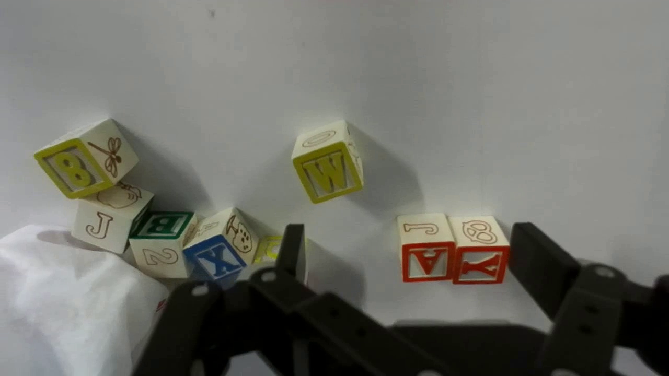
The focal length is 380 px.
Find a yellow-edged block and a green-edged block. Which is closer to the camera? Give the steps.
Yellow-edged block: pixel (87, 162), depth ≈ 19.9 cm
Green-edged block: pixel (161, 246), depth ≈ 22.4 cm
Compare the depths: 19.9 < 22.4
Closer to the camera: yellow-edged block
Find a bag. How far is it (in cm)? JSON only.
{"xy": [68, 302], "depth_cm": 20.0}
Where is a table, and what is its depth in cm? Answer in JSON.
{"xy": [575, 130], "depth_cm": 21.2}
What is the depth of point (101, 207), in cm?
21.5
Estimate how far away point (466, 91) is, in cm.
20.4
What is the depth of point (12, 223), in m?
0.255
